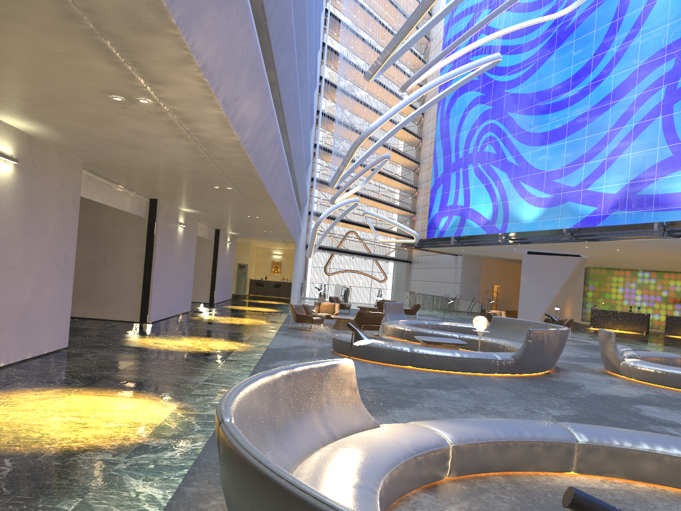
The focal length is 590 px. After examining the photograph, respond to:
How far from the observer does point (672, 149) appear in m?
23.6

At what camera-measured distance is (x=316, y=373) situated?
4801mm

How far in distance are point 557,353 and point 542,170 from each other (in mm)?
20742

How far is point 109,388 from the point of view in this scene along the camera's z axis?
778 cm

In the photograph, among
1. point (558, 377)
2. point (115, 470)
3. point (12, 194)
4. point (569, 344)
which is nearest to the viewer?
point (115, 470)

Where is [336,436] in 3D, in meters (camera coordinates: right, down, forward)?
(-0.03, 1.30, 4.77)

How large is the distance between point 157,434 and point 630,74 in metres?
26.9

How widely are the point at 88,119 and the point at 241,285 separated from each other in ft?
104

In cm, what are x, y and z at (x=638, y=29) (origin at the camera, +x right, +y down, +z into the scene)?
(1299, -1073, 2572)

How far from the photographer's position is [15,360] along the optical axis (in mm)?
8921

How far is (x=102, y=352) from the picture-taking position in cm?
1060

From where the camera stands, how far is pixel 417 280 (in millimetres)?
58999

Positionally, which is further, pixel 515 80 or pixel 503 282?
pixel 503 282

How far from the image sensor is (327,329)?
1874 centimetres

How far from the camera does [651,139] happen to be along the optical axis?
24589 mm

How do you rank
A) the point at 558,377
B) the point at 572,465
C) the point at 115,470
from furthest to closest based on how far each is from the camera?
the point at 558,377, the point at 572,465, the point at 115,470

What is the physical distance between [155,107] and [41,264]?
4.28 m

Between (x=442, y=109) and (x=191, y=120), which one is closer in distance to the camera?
(x=191, y=120)

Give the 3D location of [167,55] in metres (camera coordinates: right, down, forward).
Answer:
(-1.46, -1.86, 4.99)

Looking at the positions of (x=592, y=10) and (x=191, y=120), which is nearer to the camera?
(x=191, y=120)

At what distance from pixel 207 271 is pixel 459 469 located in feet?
75.8

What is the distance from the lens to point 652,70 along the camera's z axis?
24.8 metres

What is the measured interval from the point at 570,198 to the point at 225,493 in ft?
95.5
